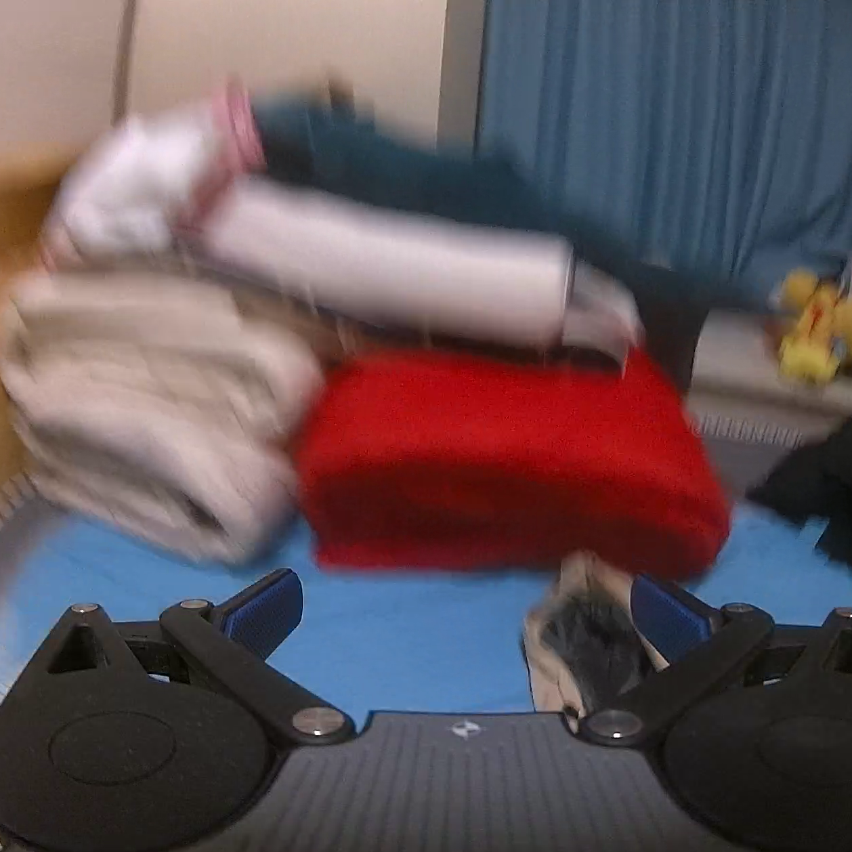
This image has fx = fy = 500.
Determine whether the red blanket at (428,460) is narrower than 60 centimetres. Return a boolean.
Answer:
True
I'd like the distance from the camera to the red blanket at (428,460). No need to be exact. Tell me briefly.
Answer:
Its depth is about 53 centimetres.
